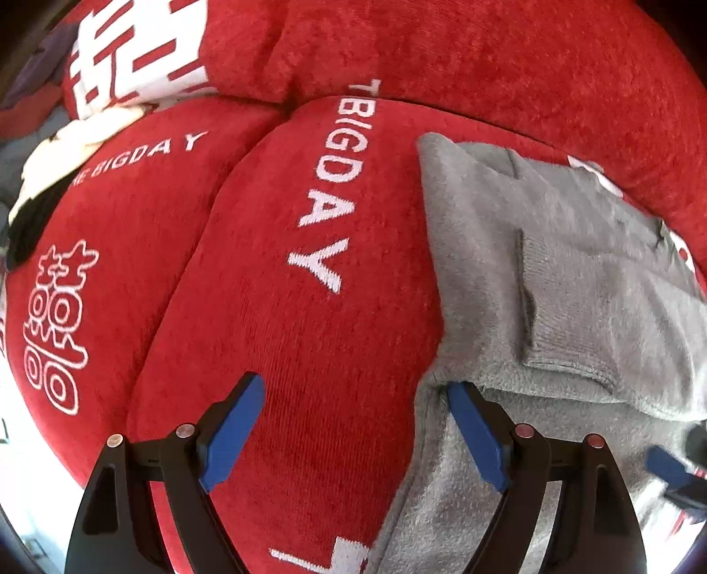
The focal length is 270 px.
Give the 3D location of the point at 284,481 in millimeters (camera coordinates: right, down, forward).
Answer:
(-36, 93, 114)

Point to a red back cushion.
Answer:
(486, 57)

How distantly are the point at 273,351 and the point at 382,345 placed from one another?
5.8 centimetres

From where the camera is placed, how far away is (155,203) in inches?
7.67

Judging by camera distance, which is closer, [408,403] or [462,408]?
[462,408]

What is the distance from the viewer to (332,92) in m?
0.221

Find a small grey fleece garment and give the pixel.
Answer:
(574, 282)

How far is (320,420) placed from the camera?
12.4 centimetres

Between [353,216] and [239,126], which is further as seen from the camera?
[239,126]

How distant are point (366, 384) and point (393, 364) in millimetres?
16

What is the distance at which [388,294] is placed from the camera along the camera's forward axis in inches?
5.71

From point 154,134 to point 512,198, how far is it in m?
0.378

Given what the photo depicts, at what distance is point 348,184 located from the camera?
17.7cm

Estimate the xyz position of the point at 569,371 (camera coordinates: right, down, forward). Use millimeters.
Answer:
(110, 38, 106)

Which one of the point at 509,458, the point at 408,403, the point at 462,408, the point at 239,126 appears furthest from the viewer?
the point at 239,126

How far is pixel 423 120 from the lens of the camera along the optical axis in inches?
7.79

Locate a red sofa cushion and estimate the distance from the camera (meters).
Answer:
(274, 309), 0.149 meters

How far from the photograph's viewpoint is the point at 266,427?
12.4 cm

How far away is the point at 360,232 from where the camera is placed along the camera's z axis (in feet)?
0.529

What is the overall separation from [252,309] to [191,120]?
0.263 meters
